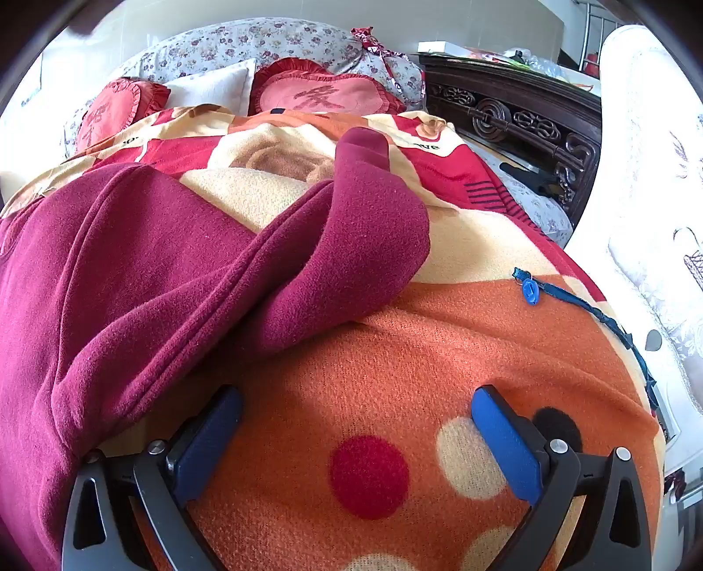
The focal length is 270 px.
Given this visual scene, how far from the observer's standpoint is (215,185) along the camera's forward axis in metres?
0.141

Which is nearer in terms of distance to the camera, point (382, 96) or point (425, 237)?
point (425, 237)

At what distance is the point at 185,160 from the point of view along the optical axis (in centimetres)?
22.2

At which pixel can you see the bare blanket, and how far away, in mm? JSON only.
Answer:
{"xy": [395, 359], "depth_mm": 110}

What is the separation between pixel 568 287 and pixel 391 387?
148 mm

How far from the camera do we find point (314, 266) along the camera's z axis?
0.292 feet

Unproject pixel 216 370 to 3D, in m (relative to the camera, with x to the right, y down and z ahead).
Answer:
(-0.056, 0.024, 0.099)

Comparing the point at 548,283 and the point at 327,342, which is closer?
the point at 327,342

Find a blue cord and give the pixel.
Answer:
(571, 299)

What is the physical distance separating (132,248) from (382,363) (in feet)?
0.448

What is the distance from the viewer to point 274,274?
0.091 m

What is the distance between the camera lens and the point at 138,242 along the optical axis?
10.5 cm

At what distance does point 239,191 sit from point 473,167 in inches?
11.97

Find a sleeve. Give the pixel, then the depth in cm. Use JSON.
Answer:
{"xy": [364, 211], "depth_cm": 10.1}

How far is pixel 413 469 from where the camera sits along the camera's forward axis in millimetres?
84

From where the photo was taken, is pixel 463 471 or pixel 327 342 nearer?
pixel 463 471

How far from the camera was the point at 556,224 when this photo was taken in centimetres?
40.6

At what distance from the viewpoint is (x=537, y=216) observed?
381 millimetres

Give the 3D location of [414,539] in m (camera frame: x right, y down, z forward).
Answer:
(0.020, 0.076, 0.065)

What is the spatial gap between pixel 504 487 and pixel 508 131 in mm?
924
